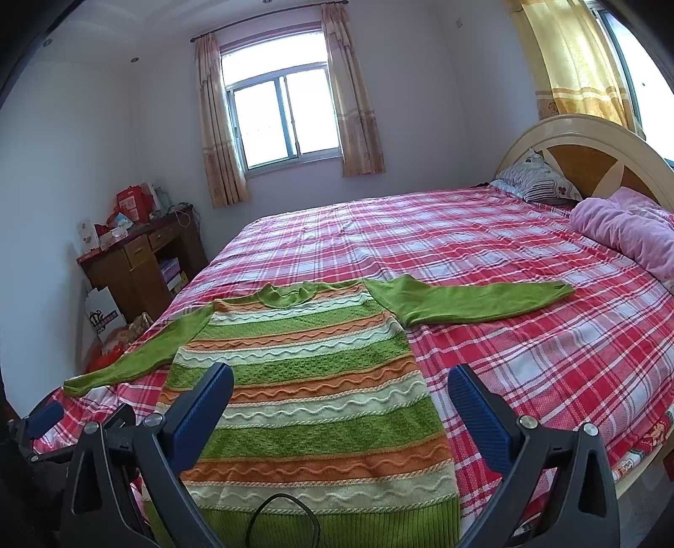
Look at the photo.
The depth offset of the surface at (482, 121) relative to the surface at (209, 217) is -62 cm.
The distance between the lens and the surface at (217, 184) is 203 cm.
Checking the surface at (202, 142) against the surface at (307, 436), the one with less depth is the surface at (307, 436).
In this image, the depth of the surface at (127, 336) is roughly 126 cm.
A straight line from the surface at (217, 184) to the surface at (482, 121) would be 243 cm long.
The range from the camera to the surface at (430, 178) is 219 cm.
